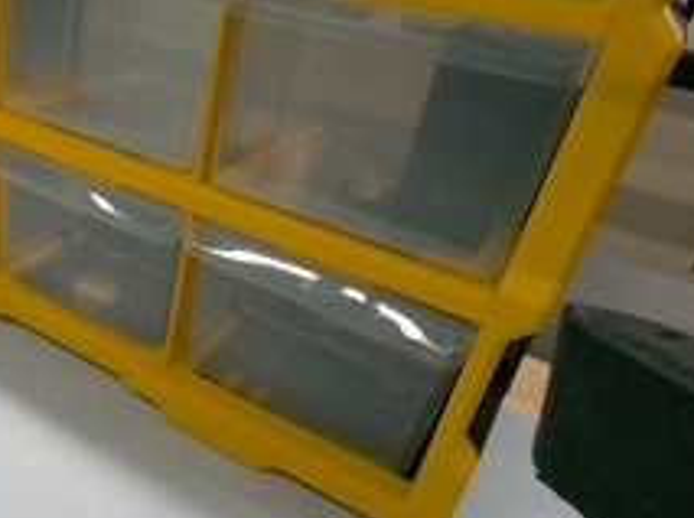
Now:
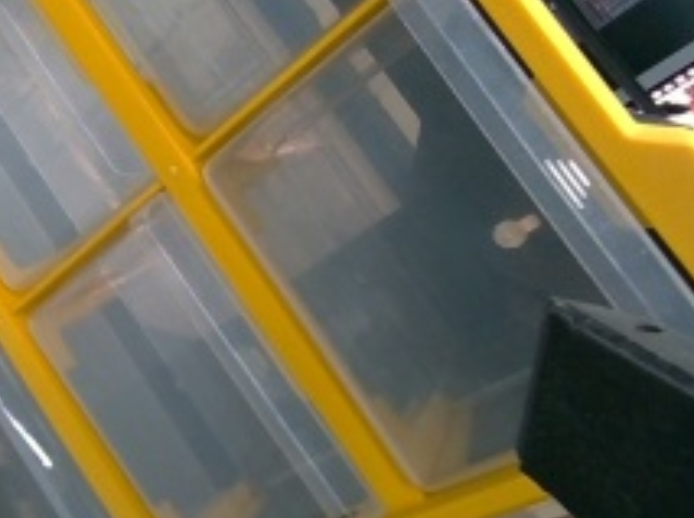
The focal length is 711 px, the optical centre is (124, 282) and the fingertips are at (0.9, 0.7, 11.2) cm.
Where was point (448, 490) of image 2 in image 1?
out of view
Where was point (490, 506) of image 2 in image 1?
out of view
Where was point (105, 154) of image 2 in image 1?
out of view
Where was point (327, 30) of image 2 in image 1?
out of view
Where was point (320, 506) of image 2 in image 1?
[537, 86]
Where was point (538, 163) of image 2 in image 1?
out of view
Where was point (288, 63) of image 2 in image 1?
out of view
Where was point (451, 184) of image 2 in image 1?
out of view
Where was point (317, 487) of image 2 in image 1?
[530, 70]
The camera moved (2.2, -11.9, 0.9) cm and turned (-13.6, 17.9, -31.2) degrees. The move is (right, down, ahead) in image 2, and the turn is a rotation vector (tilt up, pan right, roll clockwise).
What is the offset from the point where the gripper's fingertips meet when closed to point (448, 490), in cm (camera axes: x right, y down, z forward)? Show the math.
Match in image 1: out of view, so can't triangulate
Estimated depth ≈ 19.5 cm
Right of the camera = (x − centre x) × depth ÷ focal length = (448 − 124) × 19.5 ÷ 711 = 8.9 cm
Down from the camera = (y − centre y) × depth ÷ focal length = (490 − 282) × 19.5 ÷ 711 = 5.7 cm
Offset = (right, down, depth) − fingertips = (8.9, 5.7, 19.5) − (0.9, 0.7, 11.2) = (8.0, 5.0, 8.3) cm
Between the fingers? no
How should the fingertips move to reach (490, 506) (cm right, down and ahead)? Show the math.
Match in image 1: out of view, so can't triangulate
Estimated depth ≈ 18.5 cm
Right of the camera = (x − centre x) × depth ÷ focal length = (490 − 124) × 18.5 ÷ 711 = 9.5 cm
Down from the camera = (y − centre y) × depth ÷ focal length = (506 − 282) × 18.5 ÷ 711 = 5.8 cm
Offset = (right, down, depth) − fingertips = (9.5, 5.8, 18.5) − (0.9, 0.7, 11.2) = (8.6, 5.1, 7.3) cm
Between the fingers? no
